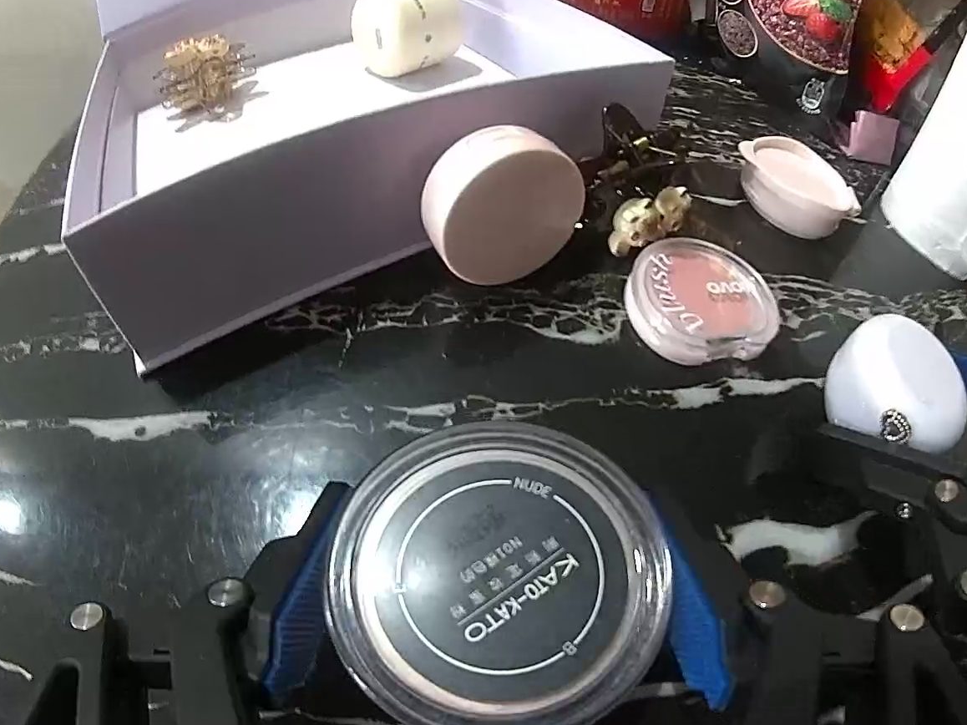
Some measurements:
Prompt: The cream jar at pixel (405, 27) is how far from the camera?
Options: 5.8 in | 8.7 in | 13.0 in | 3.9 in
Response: 8.7 in

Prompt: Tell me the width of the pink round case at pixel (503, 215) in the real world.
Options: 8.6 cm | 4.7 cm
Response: 4.7 cm

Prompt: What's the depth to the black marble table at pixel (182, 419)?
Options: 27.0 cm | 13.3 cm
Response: 13.3 cm

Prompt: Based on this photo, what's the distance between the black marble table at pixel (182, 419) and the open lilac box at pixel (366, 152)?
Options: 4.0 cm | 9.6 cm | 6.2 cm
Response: 9.6 cm

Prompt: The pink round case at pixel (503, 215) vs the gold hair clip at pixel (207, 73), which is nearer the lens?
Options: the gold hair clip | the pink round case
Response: the pink round case

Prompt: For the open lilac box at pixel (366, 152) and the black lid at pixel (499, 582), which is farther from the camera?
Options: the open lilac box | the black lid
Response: the open lilac box

